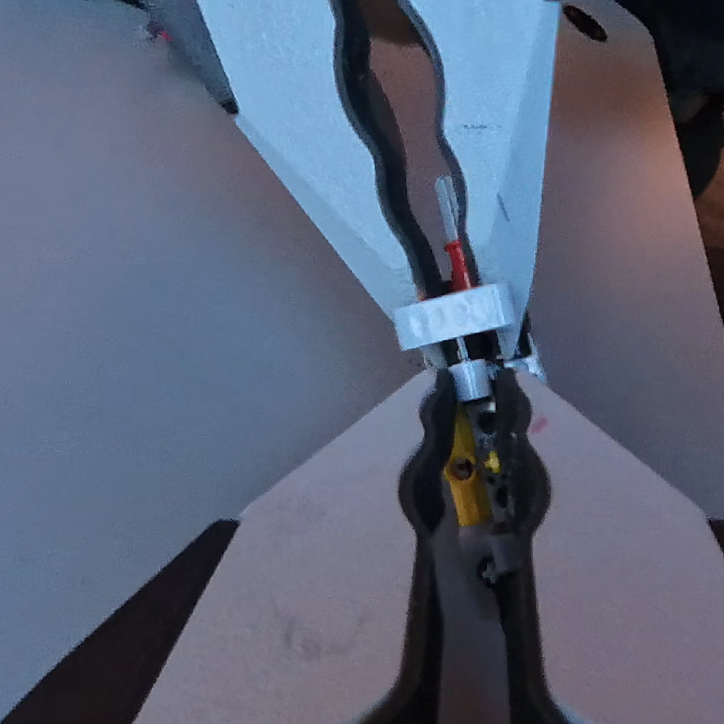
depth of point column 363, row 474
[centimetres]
10.2 cm

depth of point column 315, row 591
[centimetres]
8.4 cm

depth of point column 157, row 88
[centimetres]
27.1 cm

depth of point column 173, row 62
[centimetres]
28.4 cm

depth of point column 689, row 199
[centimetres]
40.2 cm

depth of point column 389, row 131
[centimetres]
18.4 cm

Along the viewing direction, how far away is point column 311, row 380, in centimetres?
21.7 cm

